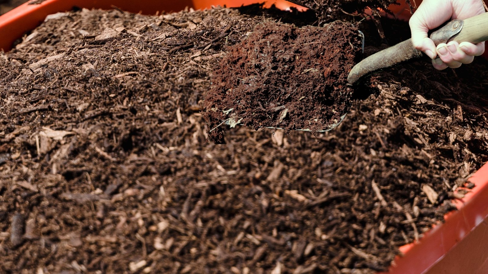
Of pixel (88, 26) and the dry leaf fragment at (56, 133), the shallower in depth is the dry leaf fragment at (56, 133).
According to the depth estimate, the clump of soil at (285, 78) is 25.5 in from the camera.
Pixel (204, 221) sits 20.5 in from the camera.
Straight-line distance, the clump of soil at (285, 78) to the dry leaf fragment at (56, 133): 11.9 in.
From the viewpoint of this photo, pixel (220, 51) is 28.2 in away.
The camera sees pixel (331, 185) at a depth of 21.4 in.
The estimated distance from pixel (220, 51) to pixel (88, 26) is 10.0 in.
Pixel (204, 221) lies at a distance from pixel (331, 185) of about 5.8 in.
